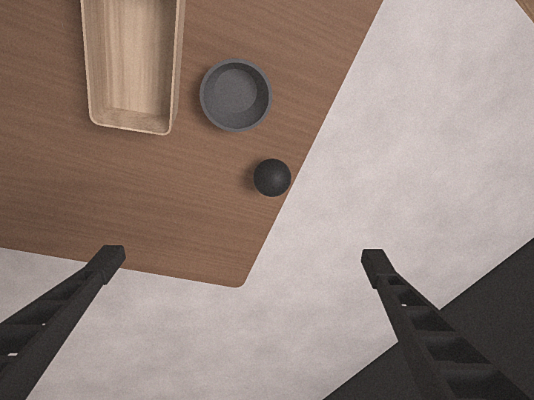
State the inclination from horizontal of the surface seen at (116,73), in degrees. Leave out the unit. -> 0
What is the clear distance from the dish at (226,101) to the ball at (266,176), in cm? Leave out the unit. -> 4.1
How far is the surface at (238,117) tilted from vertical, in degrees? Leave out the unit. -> 31
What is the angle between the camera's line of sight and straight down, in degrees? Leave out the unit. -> 34
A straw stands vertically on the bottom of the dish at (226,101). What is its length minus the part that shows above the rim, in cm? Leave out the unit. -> 2.2
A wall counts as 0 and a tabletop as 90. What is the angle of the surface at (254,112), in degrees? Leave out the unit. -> 27
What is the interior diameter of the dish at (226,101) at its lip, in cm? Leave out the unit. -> 6.1
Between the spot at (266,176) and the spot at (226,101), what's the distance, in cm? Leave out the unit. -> 8.6
